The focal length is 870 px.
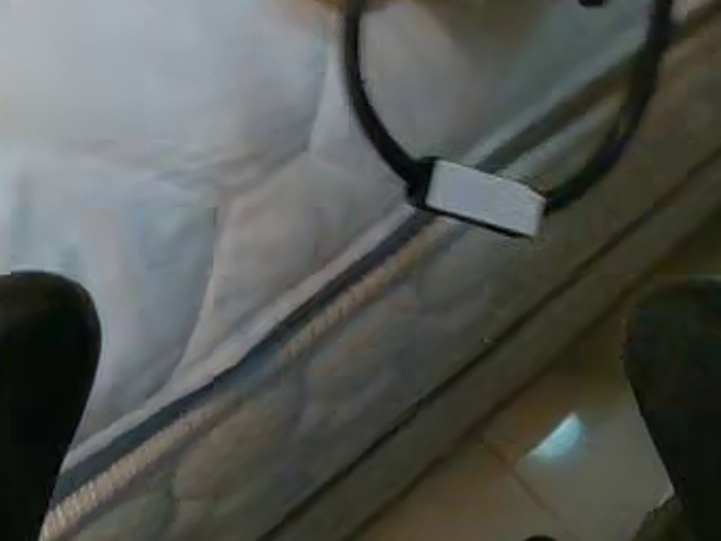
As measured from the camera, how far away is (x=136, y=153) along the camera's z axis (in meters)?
0.26

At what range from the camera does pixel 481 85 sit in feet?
1.03

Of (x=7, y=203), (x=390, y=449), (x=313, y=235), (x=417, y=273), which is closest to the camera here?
(x=7, y=203)

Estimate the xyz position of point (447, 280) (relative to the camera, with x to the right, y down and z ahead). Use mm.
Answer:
(35, 4, 358)

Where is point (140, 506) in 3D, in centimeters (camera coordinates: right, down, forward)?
(-7.4, 8.0, 28.8)

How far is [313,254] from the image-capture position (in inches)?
11.36

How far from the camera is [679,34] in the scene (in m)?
0.39

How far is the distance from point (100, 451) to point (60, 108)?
0.10 metres

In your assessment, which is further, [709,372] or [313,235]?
[313,235]

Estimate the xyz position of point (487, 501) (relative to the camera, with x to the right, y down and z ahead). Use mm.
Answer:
(115, 212, 807)

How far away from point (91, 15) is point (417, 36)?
10.9 cm

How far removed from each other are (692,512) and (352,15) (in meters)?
0.20

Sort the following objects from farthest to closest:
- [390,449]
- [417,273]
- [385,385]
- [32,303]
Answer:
1. [390,449]
2. [385,385]
3. [417,273]
4. [32,303]

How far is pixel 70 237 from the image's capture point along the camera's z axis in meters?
0.25

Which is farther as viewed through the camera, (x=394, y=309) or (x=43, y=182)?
(x=394, y=309)

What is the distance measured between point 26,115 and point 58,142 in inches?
0.51

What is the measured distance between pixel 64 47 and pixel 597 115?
22.0 cm

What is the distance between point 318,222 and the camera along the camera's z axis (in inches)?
11.29

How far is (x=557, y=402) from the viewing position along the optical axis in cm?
84.6

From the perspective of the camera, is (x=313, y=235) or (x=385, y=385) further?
(x=385, y=385)

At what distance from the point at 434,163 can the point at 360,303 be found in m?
0.13

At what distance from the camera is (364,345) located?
33.5 cm

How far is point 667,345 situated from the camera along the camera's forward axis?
0.10m
